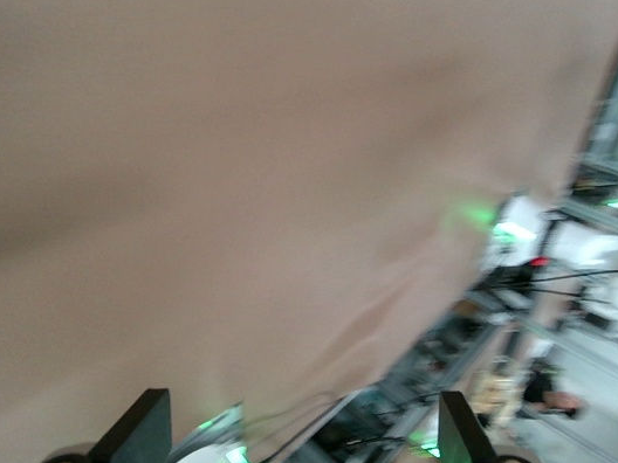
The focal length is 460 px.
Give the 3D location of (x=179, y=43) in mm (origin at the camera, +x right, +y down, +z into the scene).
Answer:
(-99, -145, 353)

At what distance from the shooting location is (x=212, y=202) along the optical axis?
44.6 cm

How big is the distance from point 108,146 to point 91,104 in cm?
3.3

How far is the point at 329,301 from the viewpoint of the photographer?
0.712 metres

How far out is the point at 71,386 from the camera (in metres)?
0.414

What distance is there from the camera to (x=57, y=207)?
1.108ft

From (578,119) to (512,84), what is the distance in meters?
0.861

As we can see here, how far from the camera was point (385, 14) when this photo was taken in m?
0.520

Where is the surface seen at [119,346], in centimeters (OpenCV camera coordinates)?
(-17.7, 10.8, 43.5)

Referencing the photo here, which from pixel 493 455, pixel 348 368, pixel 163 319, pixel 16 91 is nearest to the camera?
pixel 493 455

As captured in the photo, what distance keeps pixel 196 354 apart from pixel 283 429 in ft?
1.102

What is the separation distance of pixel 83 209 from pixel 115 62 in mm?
112

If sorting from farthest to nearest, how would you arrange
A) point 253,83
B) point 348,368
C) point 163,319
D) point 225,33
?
point 348,368 > point 163,319 > point 253,83 > point 225,33

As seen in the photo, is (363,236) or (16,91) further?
(363,236)

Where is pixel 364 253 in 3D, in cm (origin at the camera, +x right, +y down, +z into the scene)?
(9.0, 3.5, 73.0)

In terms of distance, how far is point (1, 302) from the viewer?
33.6 cm

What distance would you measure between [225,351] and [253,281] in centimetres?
9.6

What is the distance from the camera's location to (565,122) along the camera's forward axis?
4.754 feet

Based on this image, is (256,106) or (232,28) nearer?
(232,28)

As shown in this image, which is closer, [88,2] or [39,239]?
[88,2]

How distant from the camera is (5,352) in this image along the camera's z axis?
35.5 centimetres

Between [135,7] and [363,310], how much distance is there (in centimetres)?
63.0

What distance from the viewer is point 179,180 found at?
1.331 feet
